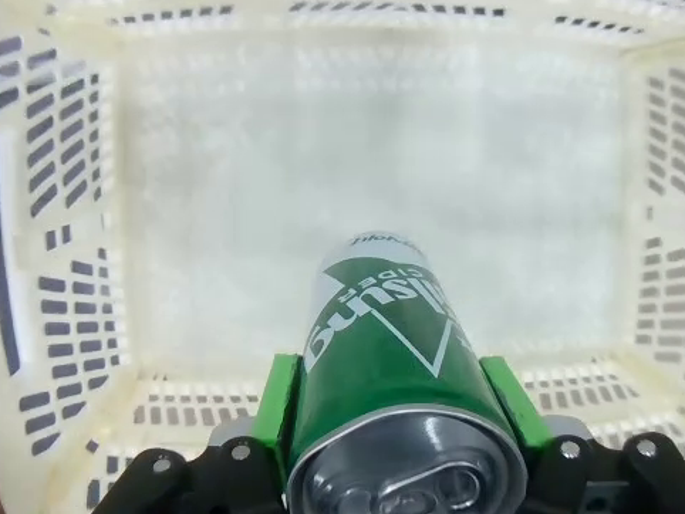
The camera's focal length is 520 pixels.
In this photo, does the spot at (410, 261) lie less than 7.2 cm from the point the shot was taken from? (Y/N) N.
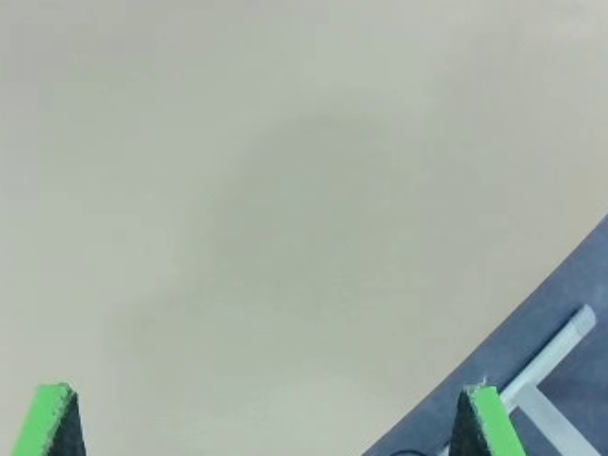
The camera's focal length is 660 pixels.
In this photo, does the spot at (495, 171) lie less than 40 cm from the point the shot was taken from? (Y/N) Y.
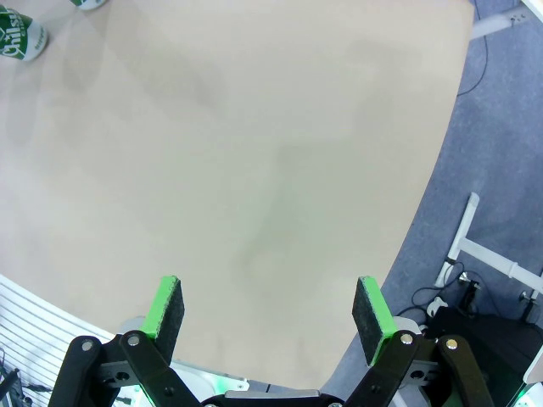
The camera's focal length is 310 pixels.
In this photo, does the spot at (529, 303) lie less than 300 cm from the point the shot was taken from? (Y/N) Y.
